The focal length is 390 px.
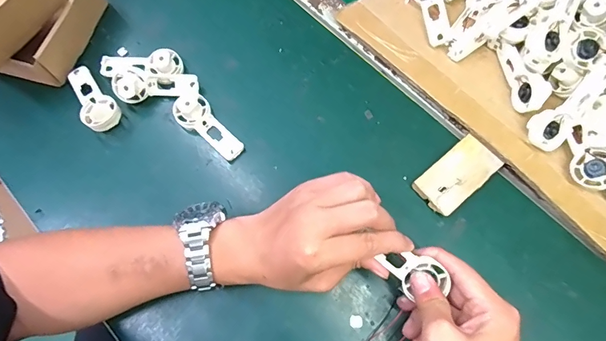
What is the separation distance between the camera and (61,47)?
45.3 centimetres

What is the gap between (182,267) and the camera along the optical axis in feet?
1.130

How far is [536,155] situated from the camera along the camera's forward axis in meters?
0.404

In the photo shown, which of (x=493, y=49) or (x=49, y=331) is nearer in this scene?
(x=49, y=331)

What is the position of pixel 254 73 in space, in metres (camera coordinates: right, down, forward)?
(-0.059, -0.117, 0.479)

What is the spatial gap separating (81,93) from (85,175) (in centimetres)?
9.3

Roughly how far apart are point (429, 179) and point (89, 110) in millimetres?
380

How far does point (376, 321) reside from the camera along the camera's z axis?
38.2 centimetres

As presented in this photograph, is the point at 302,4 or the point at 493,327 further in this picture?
the point at 302,4

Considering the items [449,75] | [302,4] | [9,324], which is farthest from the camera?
[302,4]

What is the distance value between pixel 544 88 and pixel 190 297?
0.415 meters

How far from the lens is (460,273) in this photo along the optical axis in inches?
12.80

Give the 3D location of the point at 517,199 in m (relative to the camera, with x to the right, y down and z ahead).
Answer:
(0.227, 0.031, 0.416)

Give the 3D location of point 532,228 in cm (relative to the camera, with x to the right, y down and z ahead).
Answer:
(23.7, 6.0, 40.8)

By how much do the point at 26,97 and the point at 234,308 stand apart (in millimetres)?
343

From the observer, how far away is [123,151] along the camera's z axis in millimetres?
455

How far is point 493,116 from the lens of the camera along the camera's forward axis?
0.424 m

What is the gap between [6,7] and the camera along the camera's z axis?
0.398 m

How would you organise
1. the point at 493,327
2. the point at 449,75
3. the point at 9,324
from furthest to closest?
the point at 449,75
the point at 9,324
the point at 493,327

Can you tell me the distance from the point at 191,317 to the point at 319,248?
6.88 inches

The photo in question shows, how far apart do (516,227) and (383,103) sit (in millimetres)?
192

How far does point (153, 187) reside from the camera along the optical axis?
434 millimetres

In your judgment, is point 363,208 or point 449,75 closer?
point 363,208
